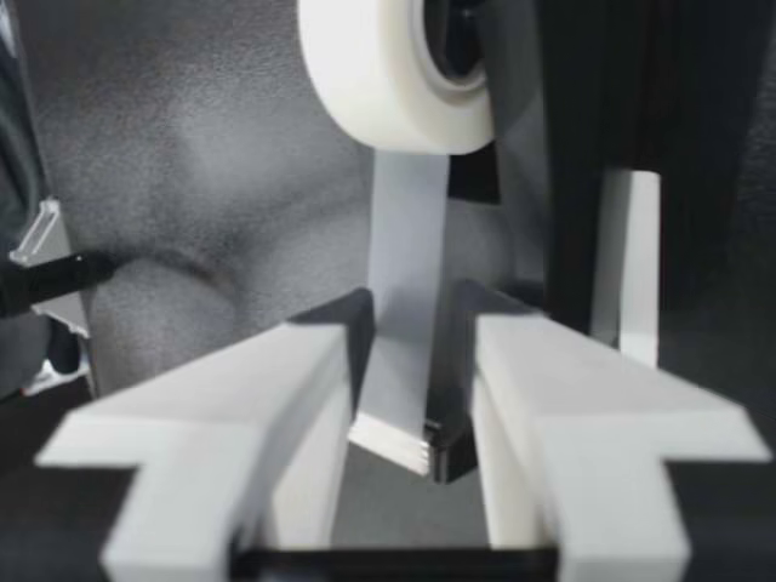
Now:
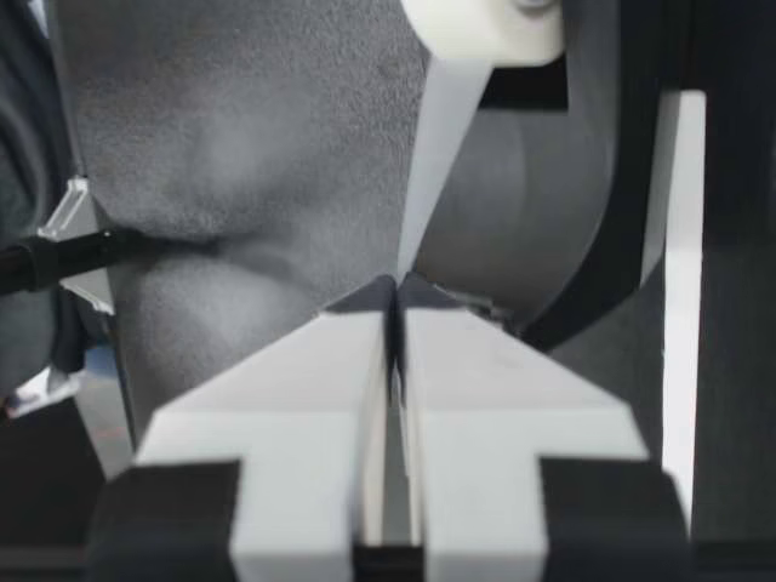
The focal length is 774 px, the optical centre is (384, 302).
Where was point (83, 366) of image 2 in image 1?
[78, 368]
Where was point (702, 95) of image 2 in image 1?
[656, 176]
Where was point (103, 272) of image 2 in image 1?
[77, 296]
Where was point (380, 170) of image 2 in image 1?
[334, 220]
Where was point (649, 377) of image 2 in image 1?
hidden
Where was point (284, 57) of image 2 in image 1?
[237, 97]
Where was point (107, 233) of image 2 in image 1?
[79, 257]
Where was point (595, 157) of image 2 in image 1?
[529, 255]
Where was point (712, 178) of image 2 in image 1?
[666, 261]
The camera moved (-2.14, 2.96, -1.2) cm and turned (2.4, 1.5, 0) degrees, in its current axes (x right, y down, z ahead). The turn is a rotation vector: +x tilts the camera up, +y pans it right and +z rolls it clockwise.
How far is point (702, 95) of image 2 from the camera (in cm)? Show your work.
In image 1: (656, 176)
Lens distortion: small
Corrected for the turn = (656, 176) rotated by (-2.4, -1.5, 0) degrees = (632, 210)
Parallax in y = 210 - 95 = 115 px
Pixels from centre = 210 - 302 = -92 px
Depth = (focal length * move down - pixels from centre * move ahead) / parallax = (774 * 2.96 - (-92) * (-1.2)) / 115 = (2291.04 - 110.4) / 115 = 2180.64 / 115 = 19.0 cm
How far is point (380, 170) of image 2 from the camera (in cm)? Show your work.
In image 1: (334, 220)
Lens distortion: small
Corrected for the turn = (334, 220) rotated by (-2.4, -1.5, 0) degrees = (314, 253)
Parallax in y = 253 - 170 = 83 px
Pixels from centre = 253 - 302 = -49 px
Depth = (focal length * move down - pixels from centre * move ahead) / parallax = (774 * 2.96 - (-49) * (-1.2)) / 83 = (2291.04 - 58.8) / 83 = 2232.24 / 83 = 26.9 cm
